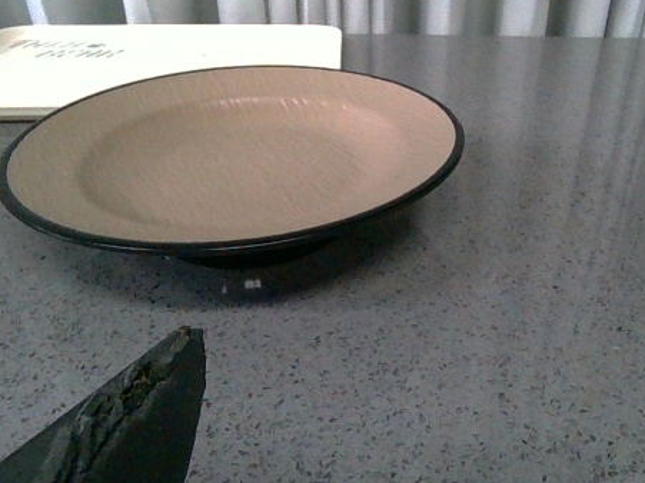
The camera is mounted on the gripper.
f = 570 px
Does the plate seen at (229, 153) appear on the left or right relative to the tool tip? Answer in a sentence. I'd say left.
How far in the gripper's pointing direction does the plate seen at (229, 153) lie beyond the fingertips (centimetres)? Tell me briefly. Approx. 22.8 centimeters.
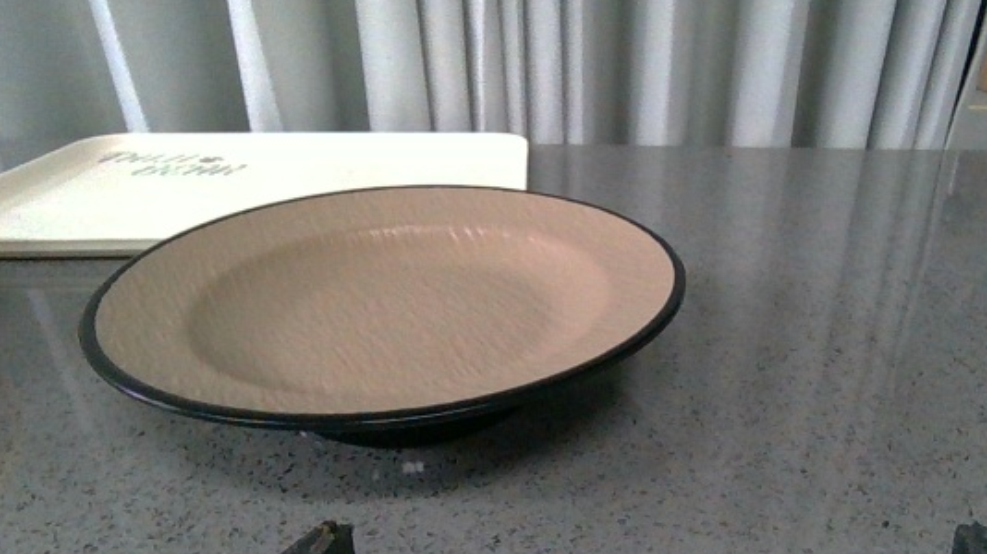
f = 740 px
Does the empty beige plate seen at (383, 298) appear on the left or right relative to the tool tip? Answer in a sentence. I'd say left.
How far in the gripper's pointing direction does the empty beige plate seen at (383, 298) lie beyond the fingertips (centimetres)? Tell me briefly. Approx. 22.8 centimeters.
